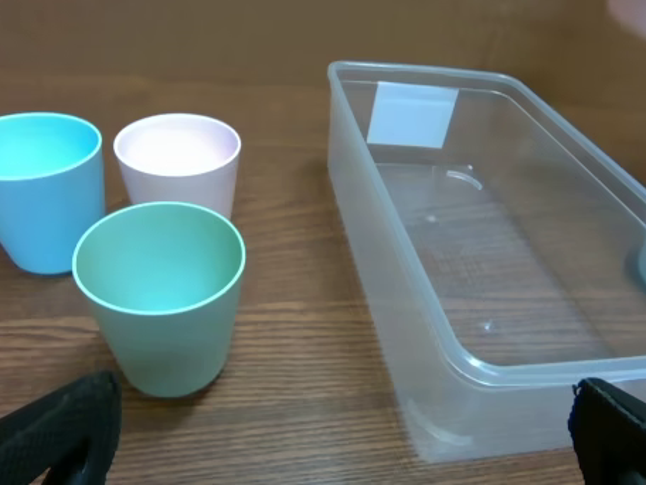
Along the direction of approach, how far does the small teal cup at (x=26, y=158) lie ahead of the tips? Report lengths in centimetres. A rough figure will do.
Answer: 21 cm along the approach axis.
Where does the small teal cup at (x=26, y=158) sit laterally compared with the fingertips? Report lengths in centimetres. A rough figure will do.
Answer: Maybe 21 cm to the left.
how far left or right do the fingers have to go to be in line with the container at (x=495, y=213)
Report lengths in centimetres. A rough figure will do.
Answer: 14 cm to the right, more or less.
